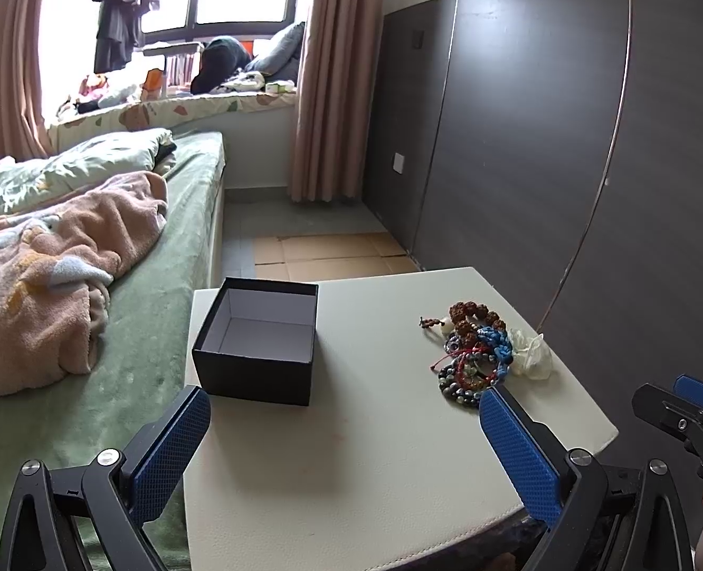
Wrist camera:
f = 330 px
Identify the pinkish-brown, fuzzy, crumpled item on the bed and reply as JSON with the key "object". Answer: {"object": "blanket"}
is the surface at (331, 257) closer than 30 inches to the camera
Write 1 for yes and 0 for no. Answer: 0
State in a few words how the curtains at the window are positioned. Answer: Drawn open to the sides
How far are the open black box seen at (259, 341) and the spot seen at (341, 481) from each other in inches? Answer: 6.9 inches.
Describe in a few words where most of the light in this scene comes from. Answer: Bright daylight from the window
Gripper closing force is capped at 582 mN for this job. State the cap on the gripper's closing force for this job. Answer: The gripper's closing force is capped at 582 mN.
